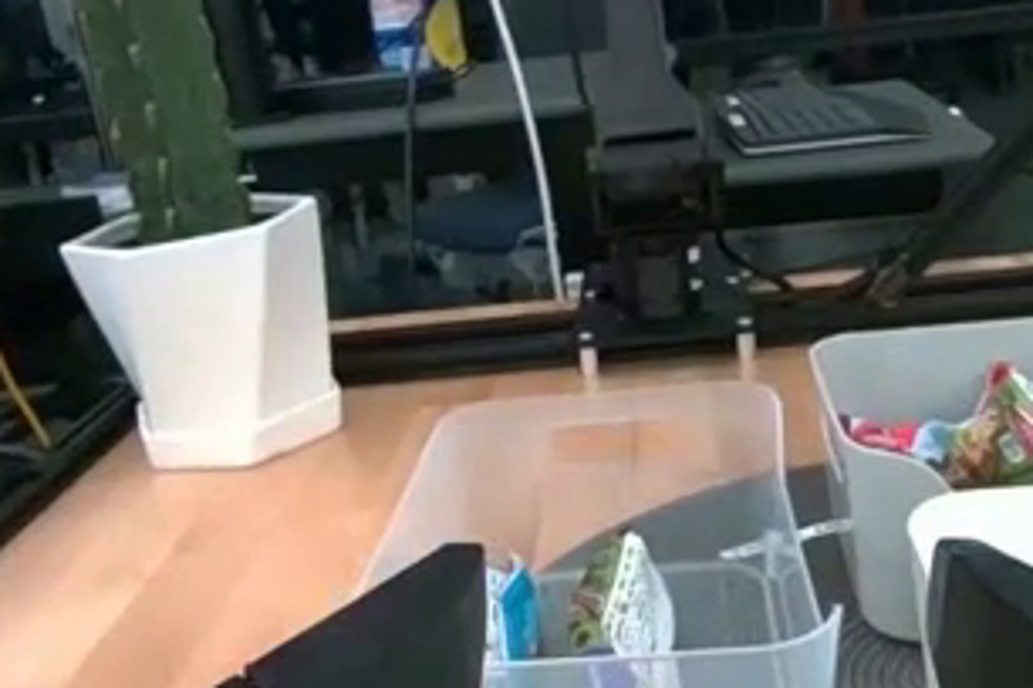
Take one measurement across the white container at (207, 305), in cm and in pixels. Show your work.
True size ≈ 13.6 cm
Opposite edges: (191, 241), (226, 467)
Size in pixels = √((226 − 191)² + (467 − 241)²) = 229 px
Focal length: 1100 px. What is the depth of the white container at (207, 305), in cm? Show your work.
Distance = focal length × true size ÷ size in pixels = 1100 × 13.6 ÷ 229 = 65.3 cm
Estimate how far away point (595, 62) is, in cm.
71.0
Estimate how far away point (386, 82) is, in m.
1.212
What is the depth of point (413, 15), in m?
1.210
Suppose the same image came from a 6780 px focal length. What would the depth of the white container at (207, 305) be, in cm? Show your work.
Distance = focal length × true size ÷ size in pixels = 6780 × 13.6 ÷ 229 = 402.7 cm
